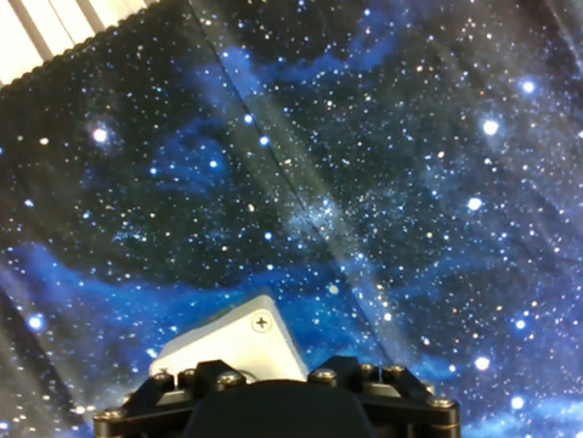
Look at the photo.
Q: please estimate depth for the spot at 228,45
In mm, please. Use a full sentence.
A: The estimated depth of the spot at 228,45 from the camera is 374 mm.
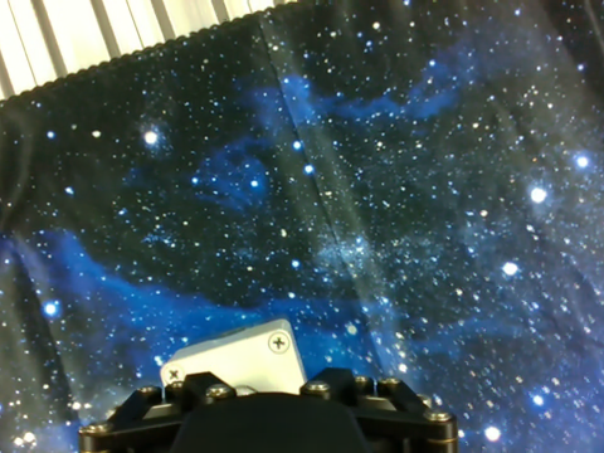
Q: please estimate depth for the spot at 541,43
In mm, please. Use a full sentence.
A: The estimated depth of the spot at 541,43 from the camera is 399 mm.
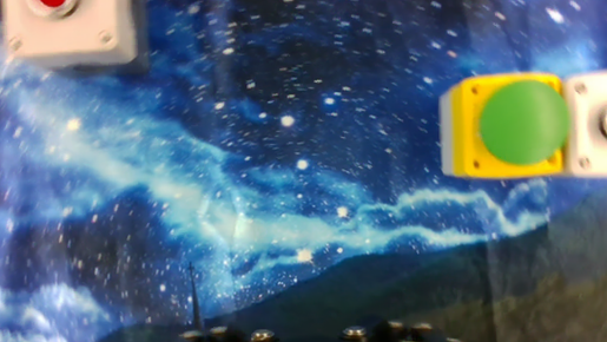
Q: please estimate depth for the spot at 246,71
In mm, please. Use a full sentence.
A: The estimated depth of the spot at 246,71 from the camera is 449 mm.
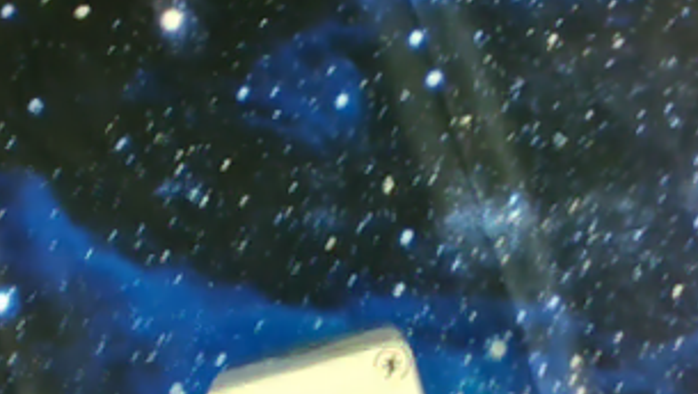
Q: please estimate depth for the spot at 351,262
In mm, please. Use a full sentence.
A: The estimated depth of the spot at 351,262 from the camera is 431 mm.
